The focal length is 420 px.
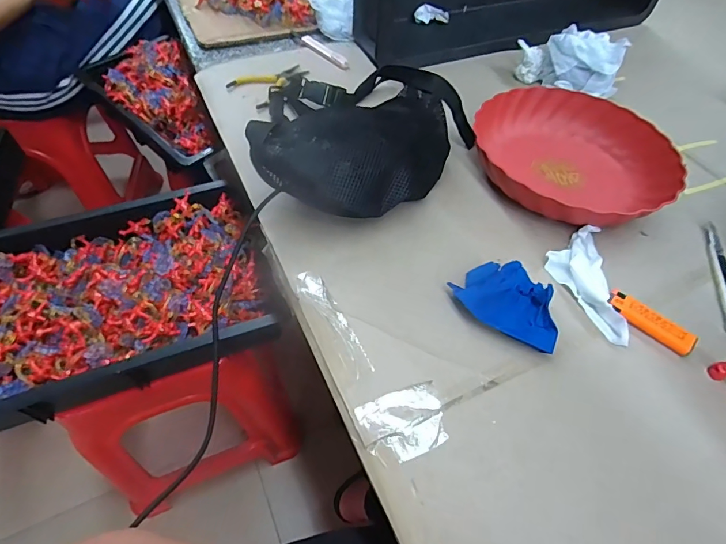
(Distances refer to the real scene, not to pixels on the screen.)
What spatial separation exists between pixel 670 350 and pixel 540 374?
0.131m

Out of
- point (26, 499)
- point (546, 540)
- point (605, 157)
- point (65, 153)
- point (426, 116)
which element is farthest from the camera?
point (65, 153)

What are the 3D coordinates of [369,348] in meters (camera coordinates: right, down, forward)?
(0.005, 0.073, 0.407)

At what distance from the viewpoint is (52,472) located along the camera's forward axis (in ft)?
3.258

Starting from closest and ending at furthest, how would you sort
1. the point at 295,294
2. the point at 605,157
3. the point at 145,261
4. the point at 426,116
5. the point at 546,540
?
the point at 546,540 < the point at 295,294 < the point at 426,116 < the point at 605,157 < the point at 145,261

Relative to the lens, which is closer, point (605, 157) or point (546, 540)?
point (546, 540)

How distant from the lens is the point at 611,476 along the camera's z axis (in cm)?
34.6

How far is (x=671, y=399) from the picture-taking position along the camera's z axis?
0.381 meters

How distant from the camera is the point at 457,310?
1.396 feet

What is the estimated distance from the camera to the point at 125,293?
2.086 ft

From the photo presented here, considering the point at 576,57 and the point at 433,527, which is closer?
the point at 433,527

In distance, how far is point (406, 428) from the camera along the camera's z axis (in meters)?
0.358

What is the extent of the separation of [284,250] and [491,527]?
31.7 cm

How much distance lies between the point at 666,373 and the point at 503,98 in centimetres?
38.7

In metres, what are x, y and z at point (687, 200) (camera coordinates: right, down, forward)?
(0.406, -0.090, 0.535)

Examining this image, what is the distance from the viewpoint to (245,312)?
65.0 cm

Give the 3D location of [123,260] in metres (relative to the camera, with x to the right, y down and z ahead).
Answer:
(-0.407, -0.020, 0.715)

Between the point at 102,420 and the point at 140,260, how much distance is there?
0.834ft

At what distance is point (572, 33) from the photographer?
631 millimetres

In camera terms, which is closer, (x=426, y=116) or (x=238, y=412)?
(x=426, y=116)

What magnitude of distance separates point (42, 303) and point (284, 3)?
0.633 m

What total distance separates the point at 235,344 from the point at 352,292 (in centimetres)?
27.2

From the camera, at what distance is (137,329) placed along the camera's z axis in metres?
0.615
